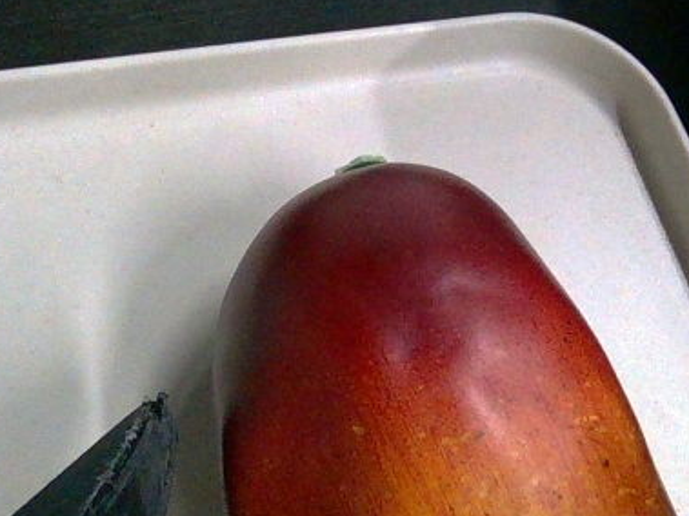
How far left or right of the fingertips is the mango at (439,409)? Tell me briefly.
Around 4 mm left.
If I'm looking through this camera, how far away is the mango at (439,409)? Tell me briefly.
Close to 89 mm.
